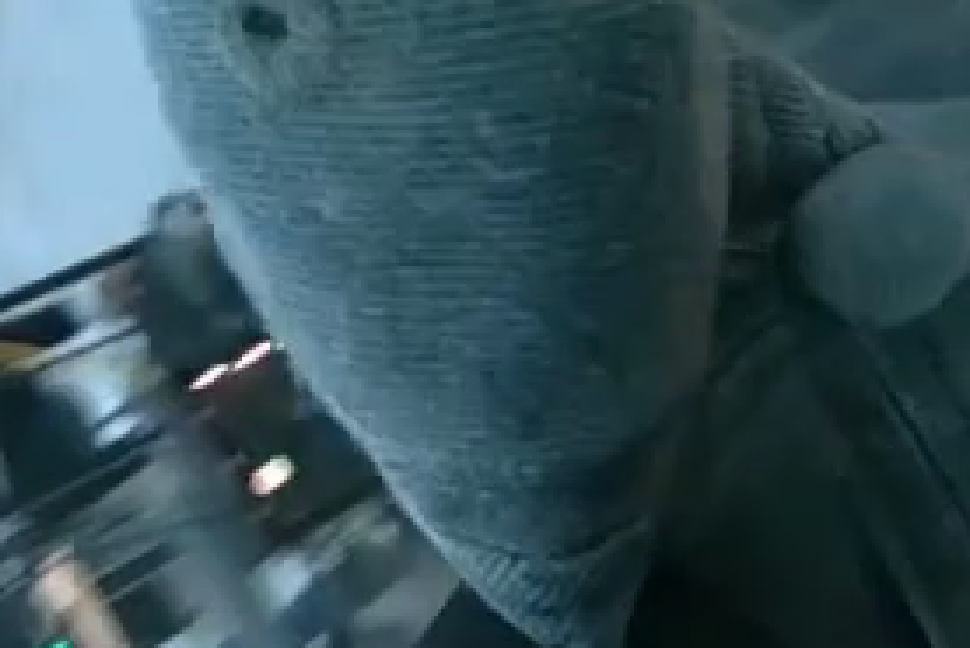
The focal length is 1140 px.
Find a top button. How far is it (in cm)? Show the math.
Location: (884, 225)
Endpoints: (821, 298), (955, 165)
Apparent size = √((955 - 821)² + (298 - 165)²) = 189 px
True size ≈ 1.9 cm
Depth = focal length · true size / apparent size = 1140 · 1.9 / 189 = 11.5 cm
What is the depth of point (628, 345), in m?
0.079
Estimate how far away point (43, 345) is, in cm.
290.3
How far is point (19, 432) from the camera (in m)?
2.803
